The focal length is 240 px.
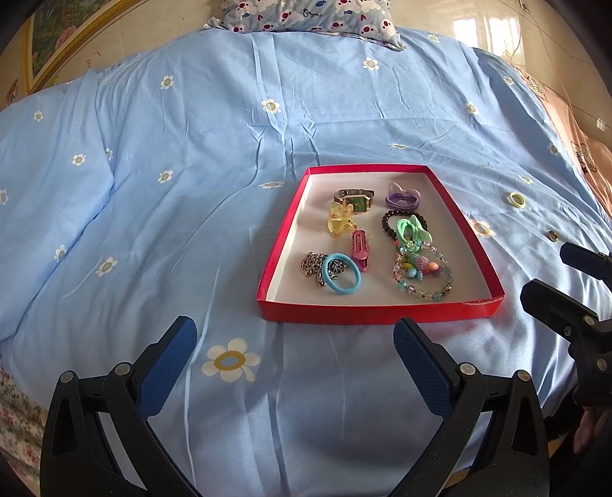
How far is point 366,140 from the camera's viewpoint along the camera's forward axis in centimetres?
49.8

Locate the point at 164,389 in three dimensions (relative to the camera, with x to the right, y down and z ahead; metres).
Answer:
(-0.049, 0.051, 0.067)

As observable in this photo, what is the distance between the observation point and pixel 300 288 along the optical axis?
0.22m

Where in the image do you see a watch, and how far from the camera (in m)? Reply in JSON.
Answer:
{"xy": [353, 201], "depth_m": 0.298}

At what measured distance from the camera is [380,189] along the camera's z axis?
0.34 m

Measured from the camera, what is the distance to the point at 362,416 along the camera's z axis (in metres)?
0.12

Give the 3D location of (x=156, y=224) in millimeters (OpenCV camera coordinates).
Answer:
(-251, -48, 375)

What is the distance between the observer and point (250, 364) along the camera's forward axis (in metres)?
0.17

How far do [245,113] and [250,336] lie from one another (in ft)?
1.75

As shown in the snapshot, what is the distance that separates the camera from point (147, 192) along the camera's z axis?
498 millimetres

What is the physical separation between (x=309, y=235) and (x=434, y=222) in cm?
16.3

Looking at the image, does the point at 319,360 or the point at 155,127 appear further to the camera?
the point at 155,127

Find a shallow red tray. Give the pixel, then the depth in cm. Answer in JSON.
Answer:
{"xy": [378, 307], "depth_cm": 16.0}

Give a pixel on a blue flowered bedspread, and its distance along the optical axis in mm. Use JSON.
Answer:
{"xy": [172, 190], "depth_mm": 472}

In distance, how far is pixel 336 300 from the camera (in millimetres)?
205

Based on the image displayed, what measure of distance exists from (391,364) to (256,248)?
0.19 meters

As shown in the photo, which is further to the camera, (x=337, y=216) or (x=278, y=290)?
(x=337, y=216)

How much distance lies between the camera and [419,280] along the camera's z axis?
19.9 centimetres

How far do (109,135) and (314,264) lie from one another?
79.5cm

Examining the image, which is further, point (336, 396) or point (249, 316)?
point (249, 316)
